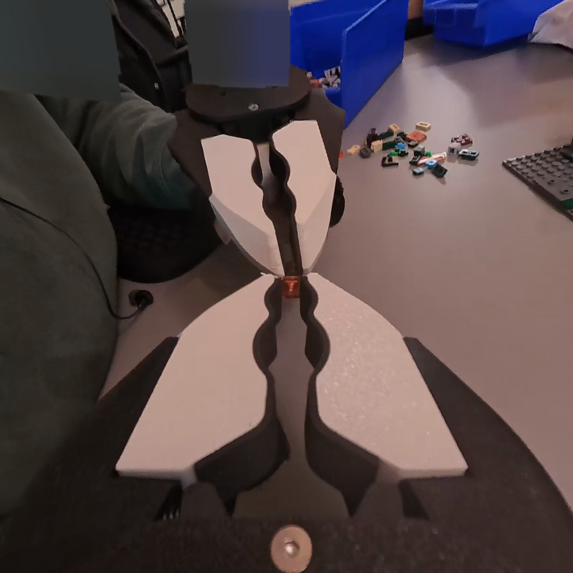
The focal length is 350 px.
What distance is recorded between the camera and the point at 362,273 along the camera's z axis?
0.261m

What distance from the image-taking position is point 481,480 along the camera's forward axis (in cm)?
6.0

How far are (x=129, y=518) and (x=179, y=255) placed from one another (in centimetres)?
27.2

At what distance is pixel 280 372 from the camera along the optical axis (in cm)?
21.4

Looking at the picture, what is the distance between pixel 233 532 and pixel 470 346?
184mm

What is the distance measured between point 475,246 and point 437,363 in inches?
7.86

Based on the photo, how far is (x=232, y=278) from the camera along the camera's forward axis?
29.3cm

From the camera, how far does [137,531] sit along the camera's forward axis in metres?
0.050

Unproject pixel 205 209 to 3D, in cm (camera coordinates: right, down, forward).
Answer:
(-7.8, -7.4, 34.7)

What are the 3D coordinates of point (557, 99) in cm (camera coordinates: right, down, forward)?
(29.3, -20.1, 38.4)

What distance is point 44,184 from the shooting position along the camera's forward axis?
0.850ft

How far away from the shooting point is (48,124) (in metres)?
0.285

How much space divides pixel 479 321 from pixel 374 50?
43.1cm

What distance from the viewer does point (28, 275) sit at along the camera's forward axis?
0.217 metres

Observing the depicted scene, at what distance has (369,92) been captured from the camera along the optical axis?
507 millimetres

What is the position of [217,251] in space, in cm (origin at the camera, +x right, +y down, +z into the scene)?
(-6.3, -3.2, 32.8)
